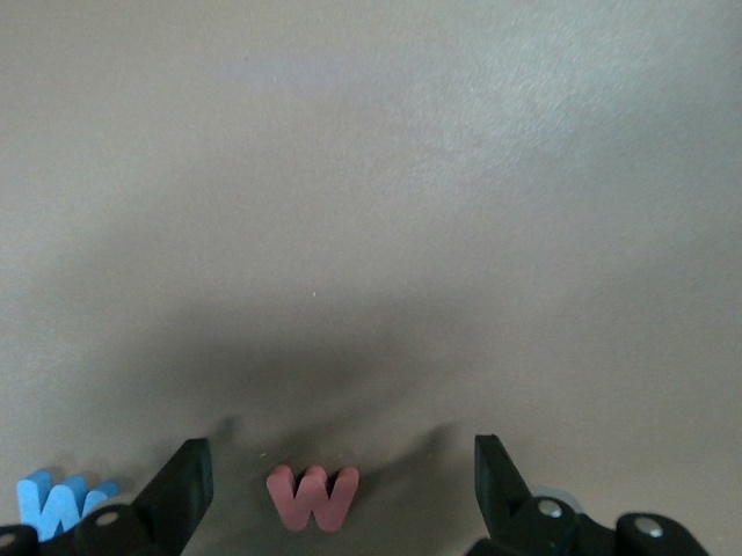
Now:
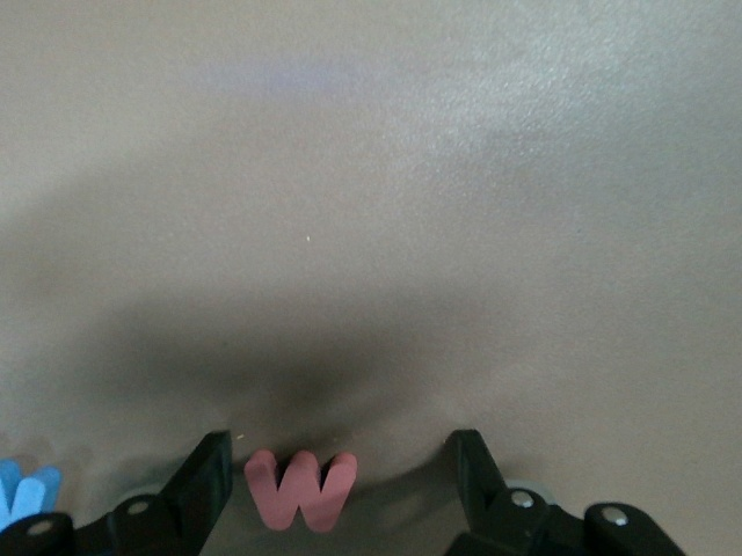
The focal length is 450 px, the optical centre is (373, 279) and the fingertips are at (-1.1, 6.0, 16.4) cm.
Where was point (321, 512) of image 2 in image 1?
[330, 515]
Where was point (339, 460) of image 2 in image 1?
[344, 472]
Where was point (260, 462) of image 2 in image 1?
[279, 476]
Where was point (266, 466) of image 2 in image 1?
[284, 478]
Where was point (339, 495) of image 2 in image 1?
[344, 501]
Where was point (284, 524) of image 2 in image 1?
[301, 525]
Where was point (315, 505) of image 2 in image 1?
[325, 510]
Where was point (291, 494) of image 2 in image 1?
[305, 500]
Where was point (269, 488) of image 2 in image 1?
[287, 496]
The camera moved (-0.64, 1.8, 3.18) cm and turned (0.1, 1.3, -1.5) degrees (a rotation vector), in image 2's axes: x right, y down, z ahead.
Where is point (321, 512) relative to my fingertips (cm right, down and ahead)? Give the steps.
Same point in image 1: (330, 515)
Lens distortion: small
With the camera's turn undone = (330, 515) rotated by (-0.1, -1.3, 1.5) degrees = (313, 515)
Shift in x = 313 − 321 = -8 px, too small to triangulate
Depth ≈ 14.5 cm
Right of the camera = (x − centre x) × depth ÷ focal length = (321 − 373) × 14.5 ÷ 450 = -1.7 cm
Down from the camera = (y − centre y) × depth ÷ focal length = (512 − 279) × 14.5 ÷ 450 = 7.5 cm
From the fingertips = (right, down, depth) − fingertips = (-1.7, 7.5, 14.5) − (-1.1, 6.0, 16.4) = (-0.6, 1.5, -1.9) cm
Between the fingers? maybe
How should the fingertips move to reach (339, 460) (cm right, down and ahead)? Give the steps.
Same point in image 1: (344, 472)
Lens distortion: small, but there's too little parallax to triangulate reliably
Depth ≈ 14.7 cm
Right of the camera = (x − centre x) × depth ÷ focal length = (339 − 373) × 14.7 ÷ 450 = -1.1 cm
Down from the camera = (y − centre y) × depth ÷ focal length = (460 − 279) × 14.7 ÷ 450 = 5.9 cm
From the fingertips = (right, down, depth) − fingertips = (-1.1, 5.9, 14.7) − (-1.1, 6.0, 16.4) = (0.0, -0.1, -1.7) cm
Between the fingers? yes
